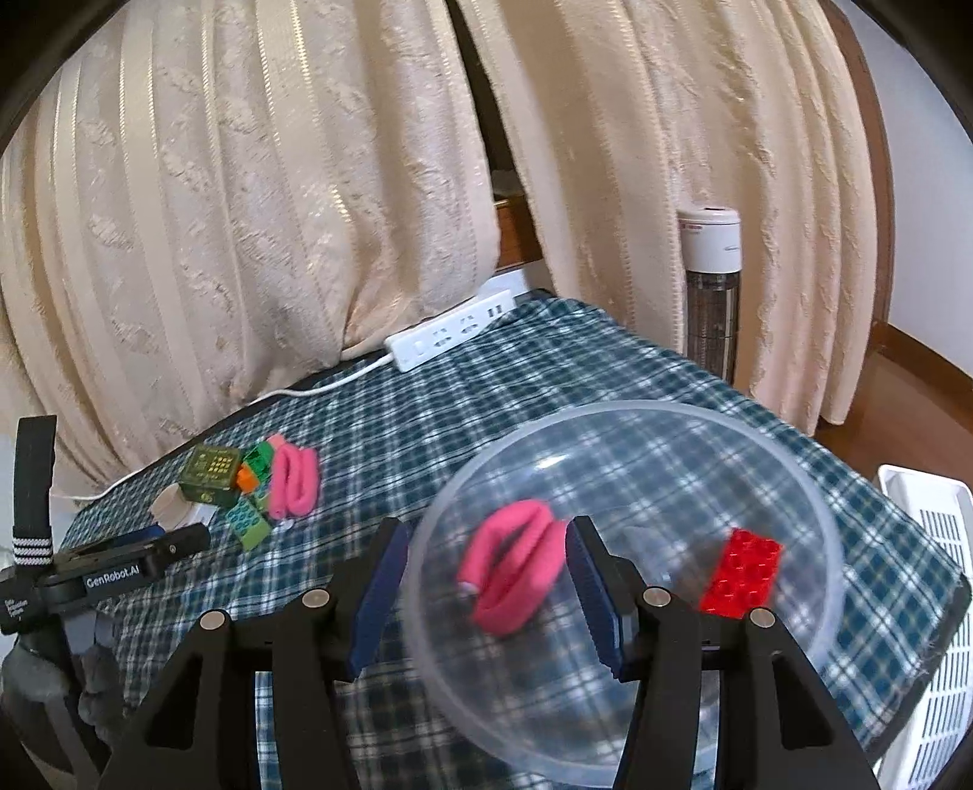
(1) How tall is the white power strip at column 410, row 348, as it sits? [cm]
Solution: approximately 3.6 cm
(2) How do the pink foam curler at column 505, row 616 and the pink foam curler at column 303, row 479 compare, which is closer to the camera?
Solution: the pink foam curler at column 505, row 616
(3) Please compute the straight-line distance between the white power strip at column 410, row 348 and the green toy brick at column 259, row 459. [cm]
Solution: approximately 22.8 cm
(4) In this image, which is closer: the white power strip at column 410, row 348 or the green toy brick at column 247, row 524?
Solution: the green toy brick
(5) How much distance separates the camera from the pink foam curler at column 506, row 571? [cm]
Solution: approximately 18.5 cm
